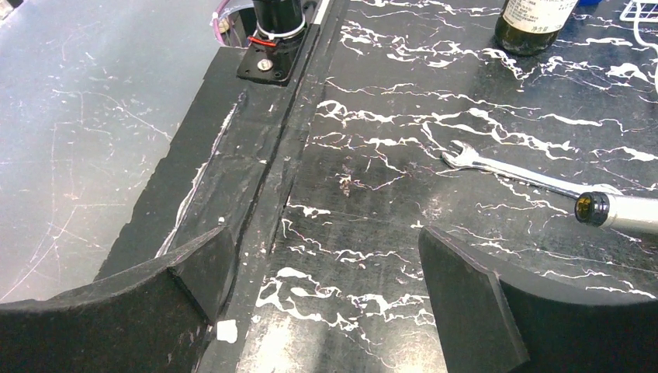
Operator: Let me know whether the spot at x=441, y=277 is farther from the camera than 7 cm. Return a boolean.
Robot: true
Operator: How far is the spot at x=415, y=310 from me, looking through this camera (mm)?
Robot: about 284 mm
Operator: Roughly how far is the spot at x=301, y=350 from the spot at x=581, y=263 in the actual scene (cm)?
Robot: about 25.5 cm
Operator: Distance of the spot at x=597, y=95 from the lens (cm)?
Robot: about 38.4 cm
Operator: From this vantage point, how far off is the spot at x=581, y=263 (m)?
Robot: about 0.294 m
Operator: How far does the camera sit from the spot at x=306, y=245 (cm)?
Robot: about 31.8 cm
